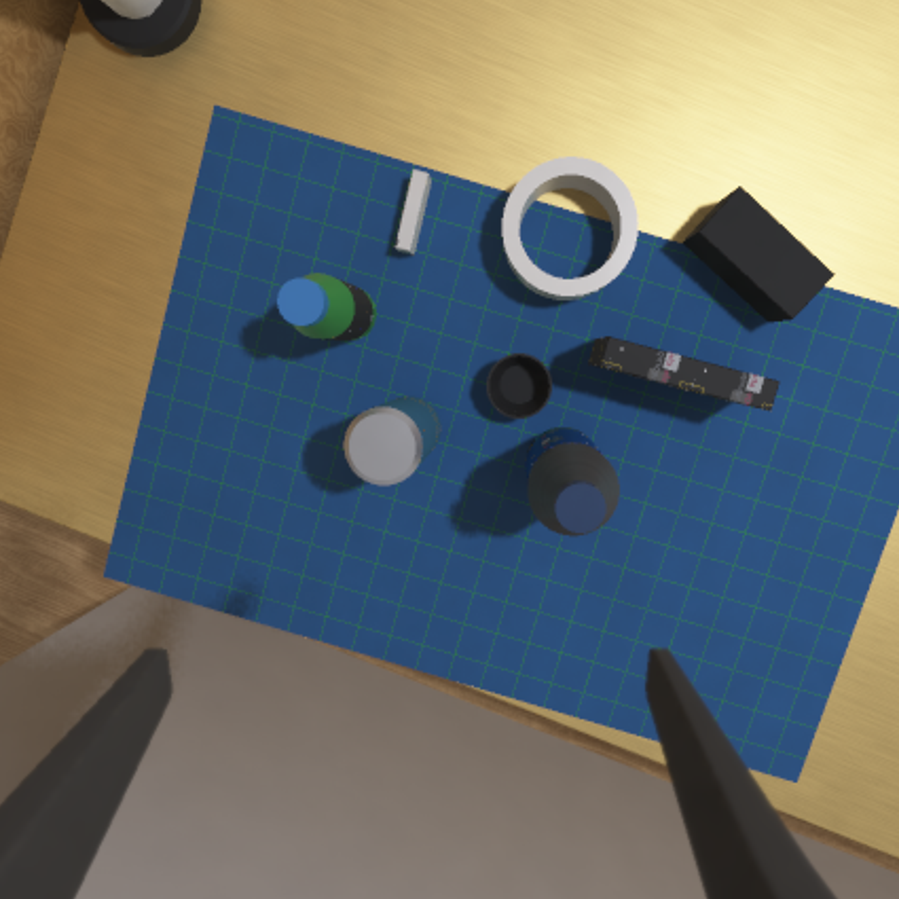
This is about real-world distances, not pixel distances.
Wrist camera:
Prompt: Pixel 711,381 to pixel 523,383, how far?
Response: 15.8 centimeters

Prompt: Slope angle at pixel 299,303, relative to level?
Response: 0°

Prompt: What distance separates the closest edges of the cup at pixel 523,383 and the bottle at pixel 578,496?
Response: 1.9 centimeters

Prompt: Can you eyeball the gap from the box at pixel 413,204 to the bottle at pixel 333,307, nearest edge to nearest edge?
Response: 4.3 centimeters

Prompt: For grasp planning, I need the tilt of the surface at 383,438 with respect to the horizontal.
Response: 0°

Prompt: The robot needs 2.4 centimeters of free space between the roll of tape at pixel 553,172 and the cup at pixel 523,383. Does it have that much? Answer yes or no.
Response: Yes

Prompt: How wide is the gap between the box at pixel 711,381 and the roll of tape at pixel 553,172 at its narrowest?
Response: 3.5 centimeters

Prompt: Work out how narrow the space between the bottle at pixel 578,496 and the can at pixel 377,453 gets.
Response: 7.4 centimeters

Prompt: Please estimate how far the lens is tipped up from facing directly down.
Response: 9°

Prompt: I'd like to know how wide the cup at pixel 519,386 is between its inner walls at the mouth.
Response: 4.7 centimeters

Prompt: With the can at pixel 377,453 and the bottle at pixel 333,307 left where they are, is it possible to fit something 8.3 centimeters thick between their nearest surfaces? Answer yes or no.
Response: No

